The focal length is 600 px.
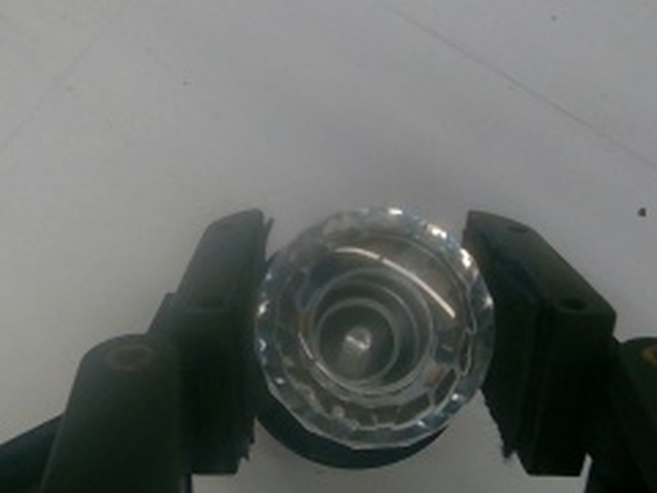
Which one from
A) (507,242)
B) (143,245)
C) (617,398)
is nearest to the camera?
(617,398)

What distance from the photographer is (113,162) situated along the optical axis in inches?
6.34

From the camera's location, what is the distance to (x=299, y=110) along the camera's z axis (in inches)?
6.53

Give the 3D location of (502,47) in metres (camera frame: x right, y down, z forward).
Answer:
(0.050, -0.057, 0.172)

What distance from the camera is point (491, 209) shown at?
163mm

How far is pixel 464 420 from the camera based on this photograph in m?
0.150

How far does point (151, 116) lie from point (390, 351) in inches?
4.37

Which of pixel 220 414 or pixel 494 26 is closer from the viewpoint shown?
pixel 220 414

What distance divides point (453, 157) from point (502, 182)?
1.5 centimetres

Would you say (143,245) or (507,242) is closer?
(507,242)

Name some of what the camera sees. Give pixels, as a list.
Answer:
- clear faceted stamp knob (373, 327)

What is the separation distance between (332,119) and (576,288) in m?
0.100

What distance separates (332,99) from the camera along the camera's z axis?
0.167 metres

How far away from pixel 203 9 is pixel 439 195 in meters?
0.087

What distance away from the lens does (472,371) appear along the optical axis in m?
0.082

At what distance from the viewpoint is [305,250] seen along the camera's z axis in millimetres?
85

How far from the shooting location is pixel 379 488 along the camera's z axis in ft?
0.480

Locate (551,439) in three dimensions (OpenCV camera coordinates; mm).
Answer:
(30, 26, 80)
